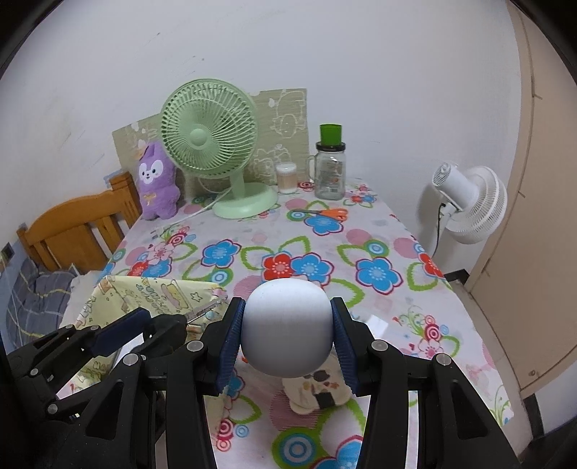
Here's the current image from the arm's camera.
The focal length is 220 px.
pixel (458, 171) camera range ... 51.0 centimetres
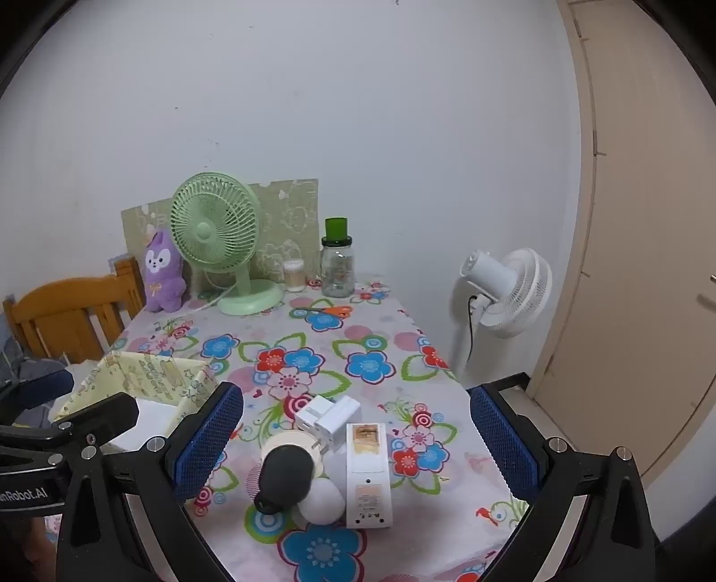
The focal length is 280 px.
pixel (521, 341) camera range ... 113.0 centimetres
